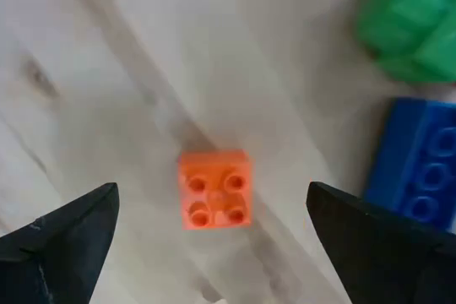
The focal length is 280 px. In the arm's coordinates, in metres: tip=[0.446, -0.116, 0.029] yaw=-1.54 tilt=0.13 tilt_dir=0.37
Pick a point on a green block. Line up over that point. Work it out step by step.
Green block: at (419, 38)
Going straight down, the gripper lands at: (219, 187)
Offset right in the image ≈ 0.072 m
Offset up in the image ≈ 0.060 m
Image right, in the arm's axes = (cos(yaw), sin(yaw)) = (cos(-1.54), sin(-1.54)) = (0.031, -1.000)
Image up, in the arm's axes = (-sin(yaw), cos(yaw)) = (1.000, 0.031)
Move = offset right × image right + offset up × image up = 0.072 × (0.031, -1.000) + 0.060 × (1.000, 0.031) = (0.062, -0.070) m
Target = tip + move = (0.446, -0.116) + (0.062, -0.070) = (0.508, -0.186) m
Length of the move = √(0.062² + (-0.070)²) = 0.094 m
Lined up before moving (within 0.02 m)? 0.094 ≥ 0.02, so no
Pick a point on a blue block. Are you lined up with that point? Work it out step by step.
Blue block: at (431, 170)
Going straight down, the gripper lands at: (219, 187)
Offset right in the image ≈ 0.097 m
Offset up in the image ≈ 0.006 m
Image right, in the arm's axes = (cos(yaw), sin(yaw)) = (cos(-1.54), sin(-1.54)) = (0.031, -1.000)
Image up, in the arm's axes = (-sin(yaw), cos(yaw)) = (1.000, 0.031)
Move = offset right × image right + offset up × image up = 0.097 × (0.031, -1.000) + 0.006 × (1.000, 0.031) = (0.009, -0.097) m
Target = tip + move = (0.446, -0.116) + (0.009, -0.097) = (0.455, -0.213) m
Length of the move = √(0.009² + (-0.097)²) = 0.097 m
Lined up (within 0.02 m)? 0.097 ≥ 0.02, so no
